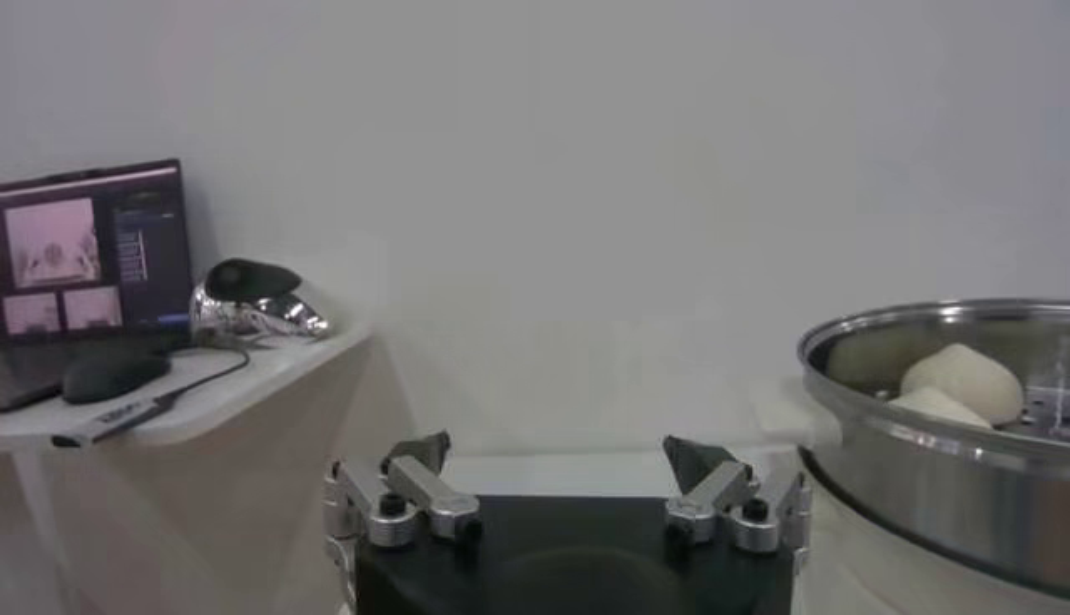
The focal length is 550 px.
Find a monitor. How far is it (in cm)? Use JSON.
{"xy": [94, 246], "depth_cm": 78.8}
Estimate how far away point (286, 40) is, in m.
0.722
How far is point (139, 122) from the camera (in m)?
0.779
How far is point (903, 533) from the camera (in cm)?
29.0
